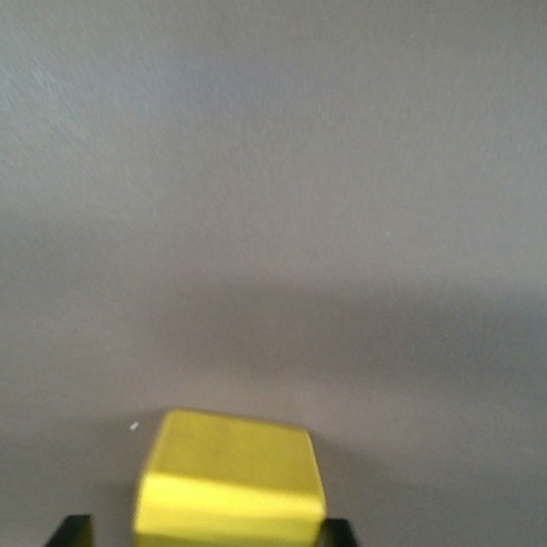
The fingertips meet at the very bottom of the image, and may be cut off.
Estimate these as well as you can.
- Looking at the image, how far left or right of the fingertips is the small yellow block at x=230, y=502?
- It comes to 0.6 cm to the right.
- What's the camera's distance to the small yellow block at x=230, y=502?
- Roughly 14.9 cm.
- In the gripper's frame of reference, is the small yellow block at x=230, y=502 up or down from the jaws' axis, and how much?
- Go 1.8 cm up.
